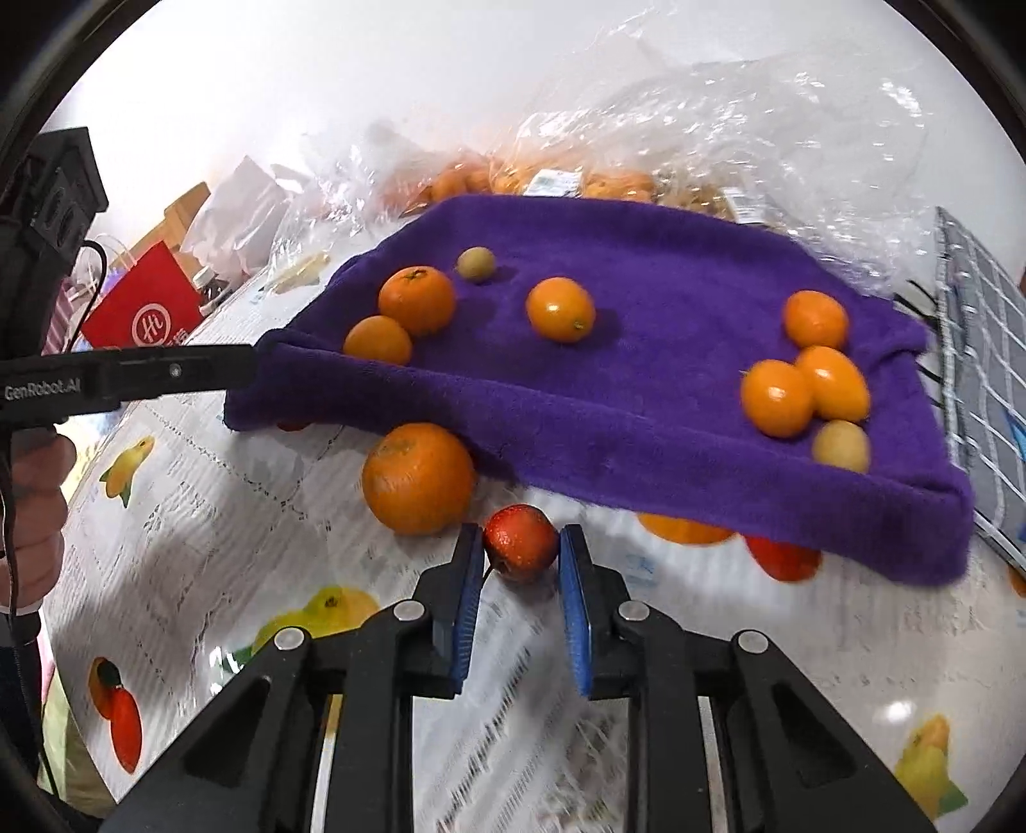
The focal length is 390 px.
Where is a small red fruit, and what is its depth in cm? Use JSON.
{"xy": [520, 542], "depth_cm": 11.0}
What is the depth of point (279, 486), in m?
0.16
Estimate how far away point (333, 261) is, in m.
0.32
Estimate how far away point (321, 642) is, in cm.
6.8
